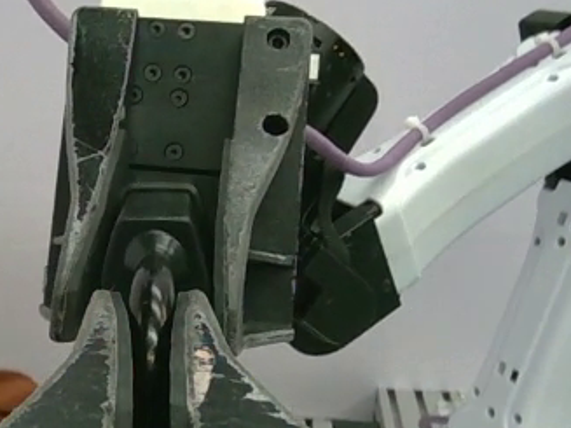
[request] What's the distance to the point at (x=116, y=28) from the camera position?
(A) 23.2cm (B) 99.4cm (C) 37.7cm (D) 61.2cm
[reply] (A) 23.2cm
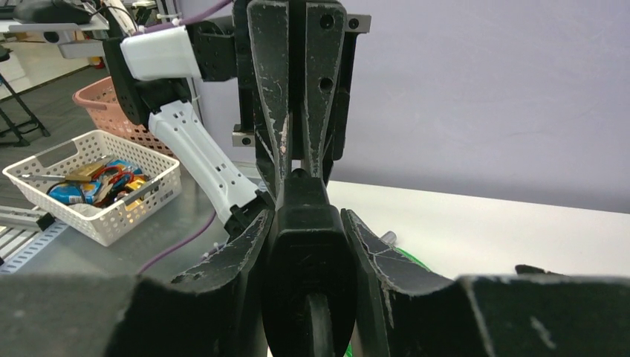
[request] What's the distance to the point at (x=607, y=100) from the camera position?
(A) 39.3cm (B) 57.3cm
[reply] (B) 57.3cm
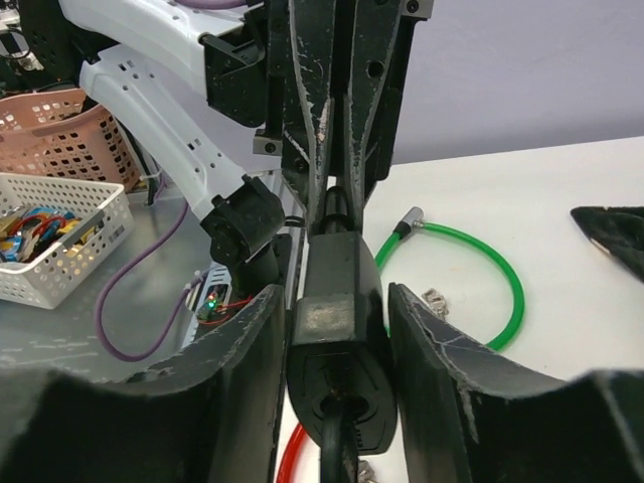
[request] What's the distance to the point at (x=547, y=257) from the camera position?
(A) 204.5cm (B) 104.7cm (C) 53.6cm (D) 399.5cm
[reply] (C) 53.6cm
